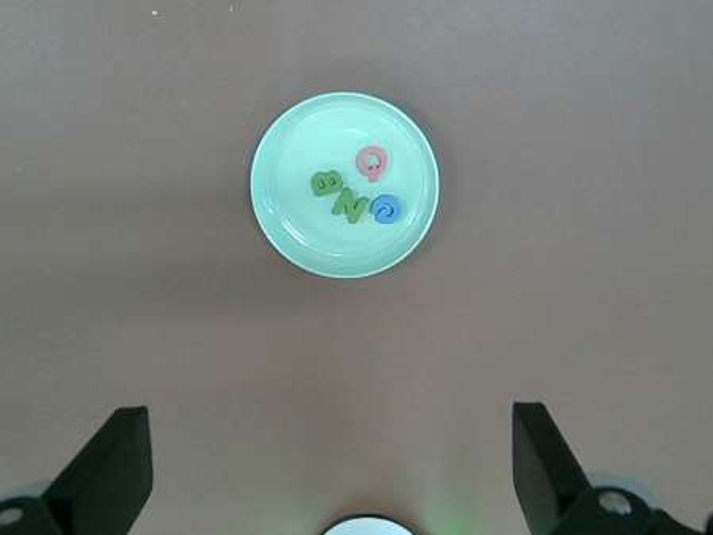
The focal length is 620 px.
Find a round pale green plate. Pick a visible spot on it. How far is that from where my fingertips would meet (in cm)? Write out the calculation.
Where the fingertips would meet: at (331, 415), depth ~ 16.4 cm
Round pale green plate: at (321, 134), depth ~ 65.9 cm
Ahead = object depth - fingertip depth = 65.9 - 16.4 = 49.5 cm
Right of the fingertips ~ -4.3 cm
Down from the fingertips ~ -12.1 cm
Total distance = sqrt(ahead**2 + right**2 + down**2) = sqrt(49.5**2 + (-4.3)**2 + (-12.1)**2) = 51.1 cm
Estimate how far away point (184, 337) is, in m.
0.707
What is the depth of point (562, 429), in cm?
71.6
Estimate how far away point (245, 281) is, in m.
0.694
